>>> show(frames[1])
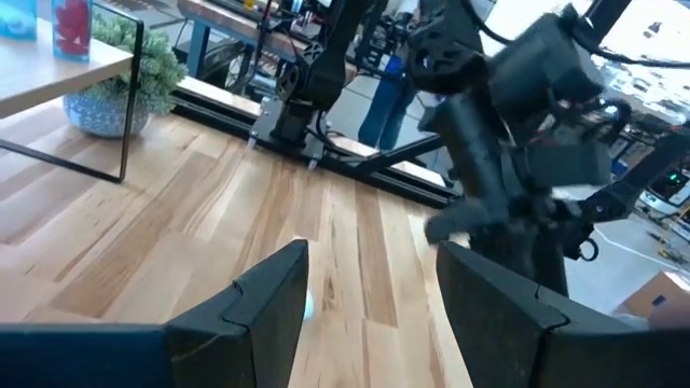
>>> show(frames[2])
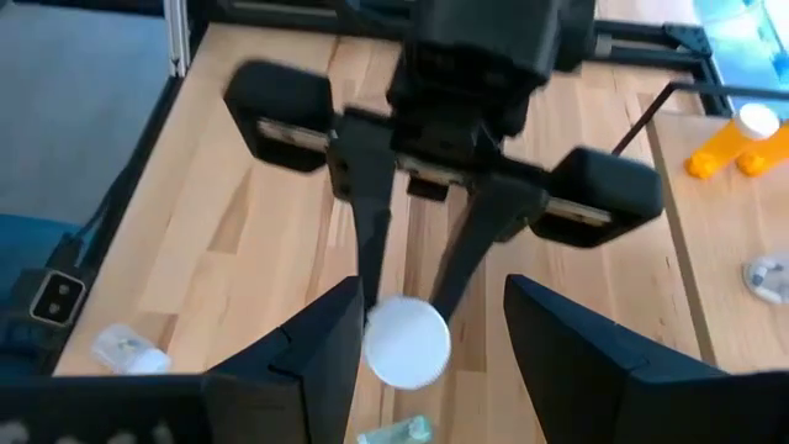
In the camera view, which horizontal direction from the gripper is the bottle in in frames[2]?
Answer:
Right
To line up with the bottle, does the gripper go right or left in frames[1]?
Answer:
Left
